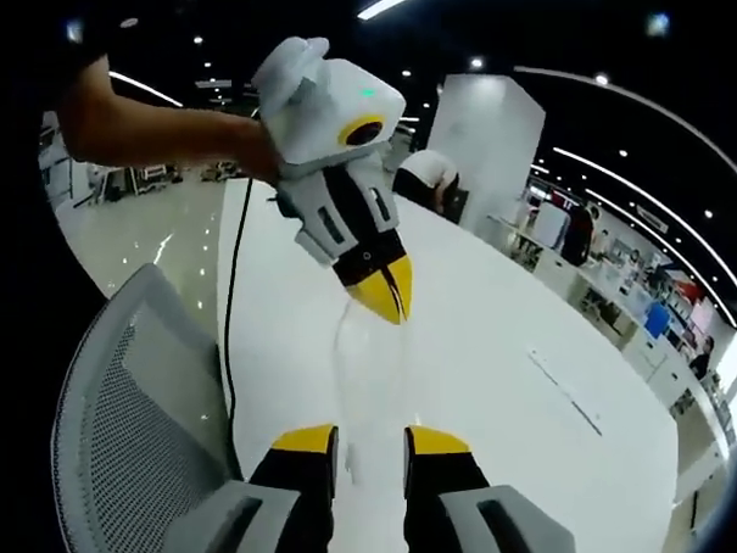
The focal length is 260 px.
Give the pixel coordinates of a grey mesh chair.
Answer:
[124, 403]

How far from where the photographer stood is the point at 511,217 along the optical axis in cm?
256.1

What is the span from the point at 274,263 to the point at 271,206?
40.4cm

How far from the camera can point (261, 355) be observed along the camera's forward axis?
0.33 m

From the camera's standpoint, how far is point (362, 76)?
109 millimetres

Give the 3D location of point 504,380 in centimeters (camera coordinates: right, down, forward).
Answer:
(23.6, 17.5, 37.5)

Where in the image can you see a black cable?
[228,322]

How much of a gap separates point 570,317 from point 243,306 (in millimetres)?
908

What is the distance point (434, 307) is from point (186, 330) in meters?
0.45

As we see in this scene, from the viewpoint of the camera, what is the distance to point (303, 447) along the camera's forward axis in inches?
3.02

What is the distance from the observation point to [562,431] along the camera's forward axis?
28.5 cm

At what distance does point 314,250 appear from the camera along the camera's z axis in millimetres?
181

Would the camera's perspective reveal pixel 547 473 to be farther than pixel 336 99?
Yes

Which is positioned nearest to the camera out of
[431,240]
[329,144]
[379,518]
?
[329,144]

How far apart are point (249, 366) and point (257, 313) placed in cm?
10.8

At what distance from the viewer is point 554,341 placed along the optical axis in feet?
1.66

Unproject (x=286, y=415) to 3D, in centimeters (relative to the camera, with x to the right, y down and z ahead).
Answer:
(-9.6, 16.1, 26.0)

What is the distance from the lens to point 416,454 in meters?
0.07

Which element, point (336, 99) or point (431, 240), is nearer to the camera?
point (336, 99)

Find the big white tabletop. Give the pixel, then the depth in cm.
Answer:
[491,345], 44.9 cm
